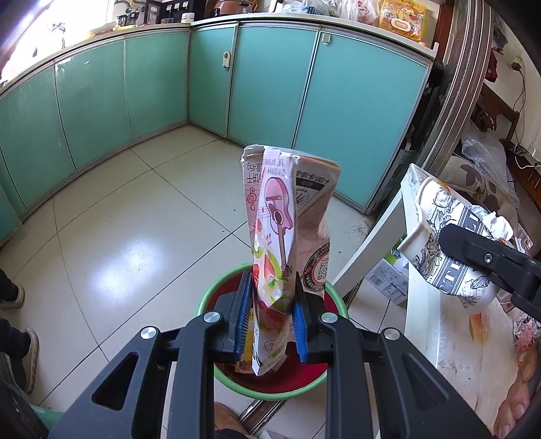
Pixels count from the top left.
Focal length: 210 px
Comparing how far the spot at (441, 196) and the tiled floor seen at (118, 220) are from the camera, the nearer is the spot at (441, 196).
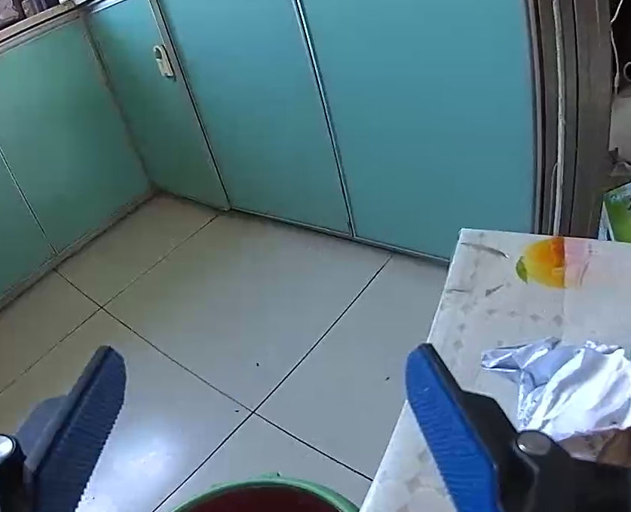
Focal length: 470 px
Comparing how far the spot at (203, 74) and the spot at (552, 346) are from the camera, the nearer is the spot at (552, 346).
